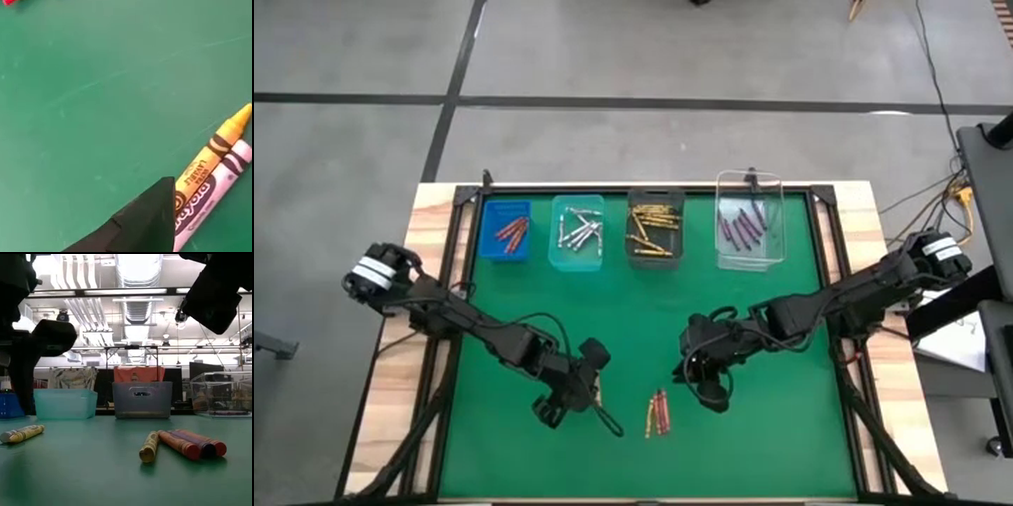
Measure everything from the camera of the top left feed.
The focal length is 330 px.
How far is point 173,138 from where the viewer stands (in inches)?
5.27

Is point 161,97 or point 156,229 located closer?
point 156,229

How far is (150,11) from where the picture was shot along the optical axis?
0.147m

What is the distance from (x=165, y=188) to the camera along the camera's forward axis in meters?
0.094

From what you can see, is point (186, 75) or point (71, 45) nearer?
point (186, 75)

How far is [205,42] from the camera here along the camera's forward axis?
135 millimetres

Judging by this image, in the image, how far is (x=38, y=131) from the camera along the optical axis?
0.158 m

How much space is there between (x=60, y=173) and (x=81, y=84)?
4.1 cm

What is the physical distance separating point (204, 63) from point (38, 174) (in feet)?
0.286

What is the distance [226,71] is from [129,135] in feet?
0.159

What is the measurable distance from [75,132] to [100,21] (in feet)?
0.170

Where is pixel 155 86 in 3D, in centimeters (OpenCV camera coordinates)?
(1.3, -1.7, 14.0)

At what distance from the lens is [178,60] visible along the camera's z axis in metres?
0.138

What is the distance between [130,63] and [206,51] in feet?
0.110

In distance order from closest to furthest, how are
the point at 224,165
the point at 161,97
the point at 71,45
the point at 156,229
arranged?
1. the point at 156,229
2. the point at 224,165
3. the point at 161,97
4. the point at 71,45

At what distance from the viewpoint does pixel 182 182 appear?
12.3 centimetres

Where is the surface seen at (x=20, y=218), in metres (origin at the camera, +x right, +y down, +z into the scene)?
(-0.045, 0.041, 0.154)

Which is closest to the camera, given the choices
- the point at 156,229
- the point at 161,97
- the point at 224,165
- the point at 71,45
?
the point at 156,229

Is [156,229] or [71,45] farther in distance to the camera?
[71,45]

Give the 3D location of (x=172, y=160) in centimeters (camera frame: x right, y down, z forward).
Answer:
(1.9, 1.4, 13.3)

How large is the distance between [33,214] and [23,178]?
0.016 metres

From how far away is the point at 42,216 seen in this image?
0.494 ft

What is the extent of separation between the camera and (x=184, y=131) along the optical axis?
133mm
